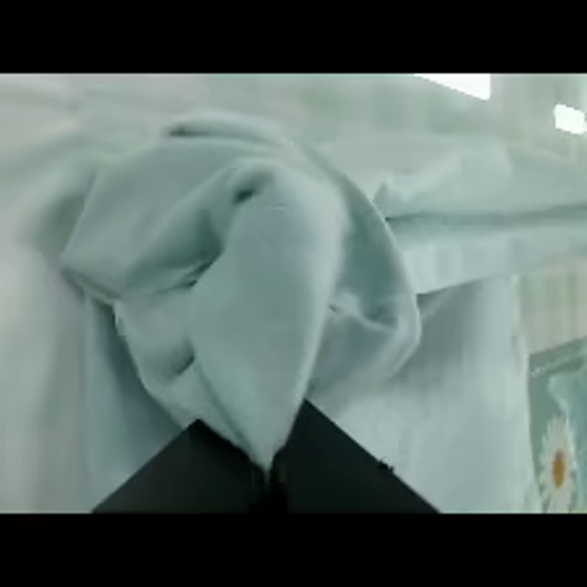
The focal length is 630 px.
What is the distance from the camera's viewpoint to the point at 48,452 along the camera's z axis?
24.3cm

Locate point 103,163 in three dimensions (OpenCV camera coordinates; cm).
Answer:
(-7.3, -6.0, 26.9)

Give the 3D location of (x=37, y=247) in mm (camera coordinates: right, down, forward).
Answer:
(-91, -22, 242)

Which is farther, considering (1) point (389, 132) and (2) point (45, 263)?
(1) point (389, 132)

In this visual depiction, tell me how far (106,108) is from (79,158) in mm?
28

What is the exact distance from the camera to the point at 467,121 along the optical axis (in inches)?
21.55

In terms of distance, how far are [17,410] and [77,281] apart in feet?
0.180

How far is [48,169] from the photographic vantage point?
0.817 feet

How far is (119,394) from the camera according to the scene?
263mm

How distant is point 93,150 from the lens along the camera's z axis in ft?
0.869

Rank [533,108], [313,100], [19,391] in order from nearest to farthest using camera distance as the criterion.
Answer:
[19,391]
[313,100]
[533,108]

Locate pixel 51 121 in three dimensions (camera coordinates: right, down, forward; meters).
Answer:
(-0.089, -0.073, 0.252)

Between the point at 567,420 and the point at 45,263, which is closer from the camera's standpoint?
the point at 45,263

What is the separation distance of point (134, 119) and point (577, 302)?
0.637m

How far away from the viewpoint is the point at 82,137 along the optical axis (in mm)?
262

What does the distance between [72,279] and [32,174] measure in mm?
43

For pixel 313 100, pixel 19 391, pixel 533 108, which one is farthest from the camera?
pixel 533 108

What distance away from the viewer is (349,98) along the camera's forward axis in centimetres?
41.2

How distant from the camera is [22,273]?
0.237m

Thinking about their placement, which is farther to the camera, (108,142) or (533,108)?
(533,108)

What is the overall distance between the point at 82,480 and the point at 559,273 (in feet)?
2.004

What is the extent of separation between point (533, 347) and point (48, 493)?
0.528 metres

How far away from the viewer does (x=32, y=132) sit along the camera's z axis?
9.67 inches
